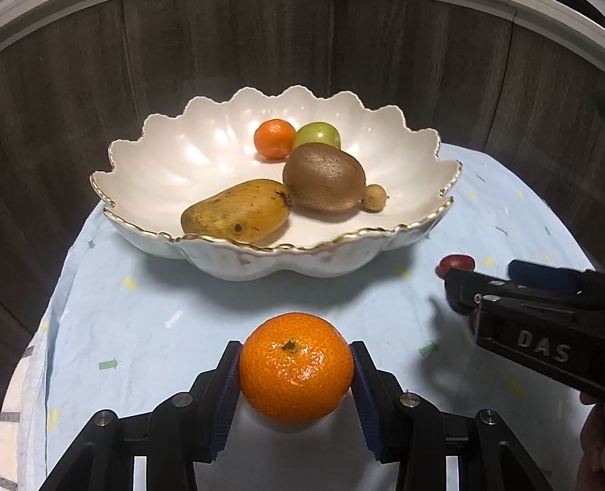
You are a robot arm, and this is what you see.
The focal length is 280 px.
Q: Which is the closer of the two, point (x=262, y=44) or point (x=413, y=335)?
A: point (x=413, y=335)
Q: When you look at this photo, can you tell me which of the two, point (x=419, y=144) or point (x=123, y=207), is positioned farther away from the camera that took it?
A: point (x=419, y=144)
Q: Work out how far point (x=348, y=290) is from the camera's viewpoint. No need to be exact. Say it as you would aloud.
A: eighteen centimetres
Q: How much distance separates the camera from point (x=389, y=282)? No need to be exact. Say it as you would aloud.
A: eighteen centimetres
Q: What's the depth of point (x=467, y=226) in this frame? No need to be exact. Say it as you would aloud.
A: twenty-three centimetres
